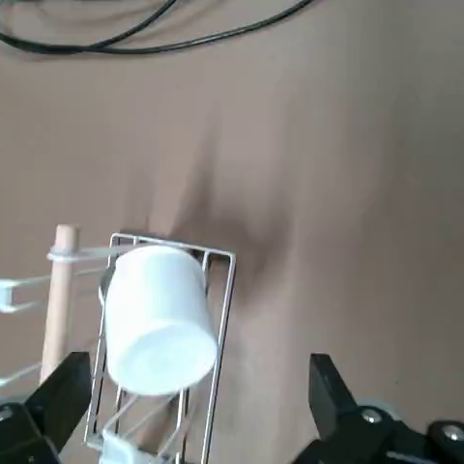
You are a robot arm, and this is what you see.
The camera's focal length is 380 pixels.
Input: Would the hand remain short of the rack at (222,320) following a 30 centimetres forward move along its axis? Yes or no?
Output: No
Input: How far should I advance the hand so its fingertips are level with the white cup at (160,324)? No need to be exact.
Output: 4 centimetres
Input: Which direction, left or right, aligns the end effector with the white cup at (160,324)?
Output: Left
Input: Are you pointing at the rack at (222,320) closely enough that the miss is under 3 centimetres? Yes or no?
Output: No
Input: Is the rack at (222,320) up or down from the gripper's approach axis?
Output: Down
